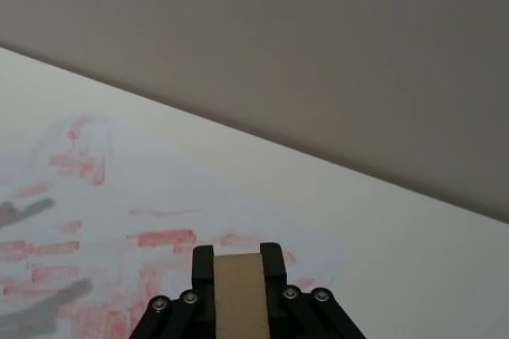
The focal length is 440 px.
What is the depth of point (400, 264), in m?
0.309
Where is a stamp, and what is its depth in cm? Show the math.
Pixel: (240, 299)
Edges: (215, 302), (266, 299)
Span in pixels = sqrt((266 - 215)^2 + (302 - 299)^2) = 51 px
Real span ≈ 1.7 cm
Distance = focal length * real span / span in pixels = 440 * 1.7 / 51 = 14.7 cm
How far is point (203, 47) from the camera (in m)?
0.395
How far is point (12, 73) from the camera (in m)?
0.490
